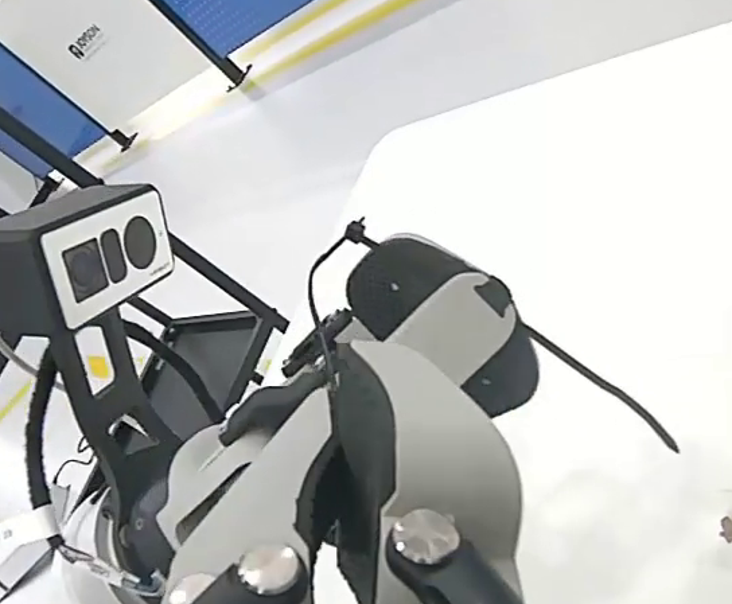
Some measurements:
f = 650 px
Tell me the distance from the camera to pixel (404,205). [inches] Round it. Somewhere near 25 inches.
Could you tell me how far apart pixel (633,145) and pixel (80,312) really are? [inches] Round it. That's roughly 16 inches.
Can you tell how far pixel (55,15) is from the camera? [inches] Round it. Around 145 inches.
